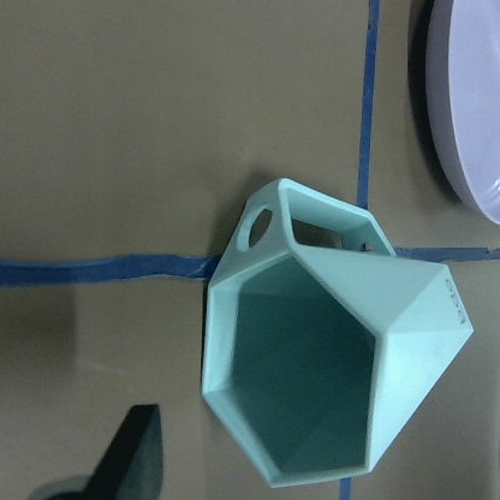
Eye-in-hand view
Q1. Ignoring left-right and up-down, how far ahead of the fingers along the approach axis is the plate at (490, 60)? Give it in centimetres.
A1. 26.7 centimetres

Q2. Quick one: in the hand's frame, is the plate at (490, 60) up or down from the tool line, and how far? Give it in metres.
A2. up by 0.141 metres

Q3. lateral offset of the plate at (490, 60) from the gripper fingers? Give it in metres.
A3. right by 0.137 metres

